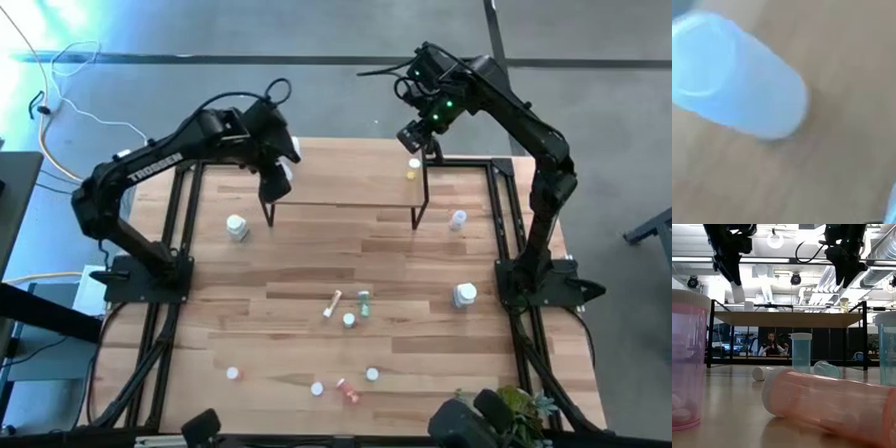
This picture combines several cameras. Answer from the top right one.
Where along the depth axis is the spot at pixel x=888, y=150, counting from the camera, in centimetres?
About 19.0 cm.
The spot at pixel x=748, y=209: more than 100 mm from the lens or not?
Yes.
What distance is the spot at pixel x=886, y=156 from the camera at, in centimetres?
About 19.0 cm.
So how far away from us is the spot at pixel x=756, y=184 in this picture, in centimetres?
About 20.9 cm.
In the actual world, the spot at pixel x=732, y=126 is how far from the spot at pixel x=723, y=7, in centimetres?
About 7.4 cm.
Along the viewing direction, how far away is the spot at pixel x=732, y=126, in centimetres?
About 18.1 cm.
